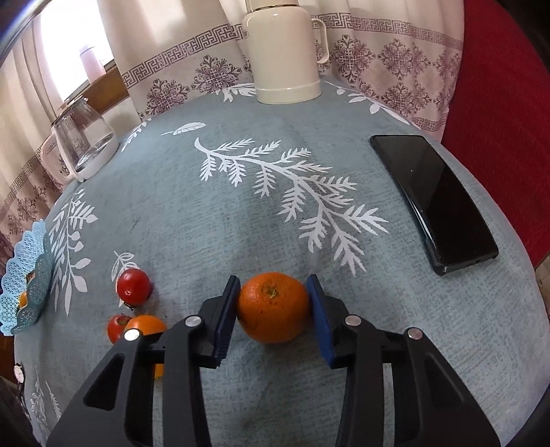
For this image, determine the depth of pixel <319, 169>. 7.5 in
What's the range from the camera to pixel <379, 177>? 6.8 in
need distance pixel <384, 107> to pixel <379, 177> 6.6 in
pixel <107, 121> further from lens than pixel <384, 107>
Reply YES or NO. YES
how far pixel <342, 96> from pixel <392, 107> 18.0 in
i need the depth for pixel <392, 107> 22.6 in
